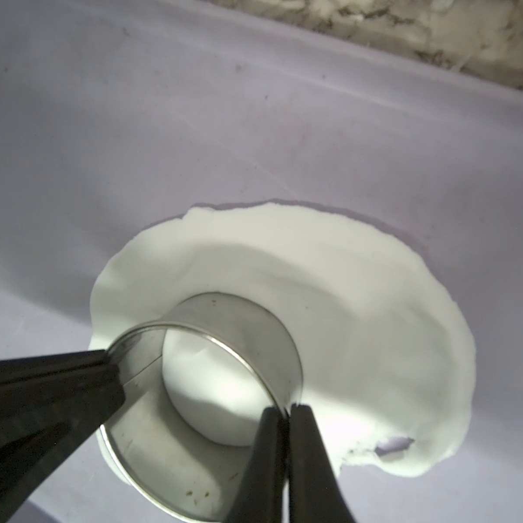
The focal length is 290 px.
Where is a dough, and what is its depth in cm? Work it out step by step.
Position in the image: (374, 322)
Opposite edges: (135, 237), (470, 408)
Span in pixels = sqrt((470 - 135)^2 + (408 - 237)^2) = 376 px
Physical span: about 14.4 cm
Distance = focal length * physical span / span in pixels = 290 * 14.4 / 376 = 11.1 cm
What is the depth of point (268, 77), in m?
0.101
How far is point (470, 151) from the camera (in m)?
0.090
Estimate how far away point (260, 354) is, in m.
0.098
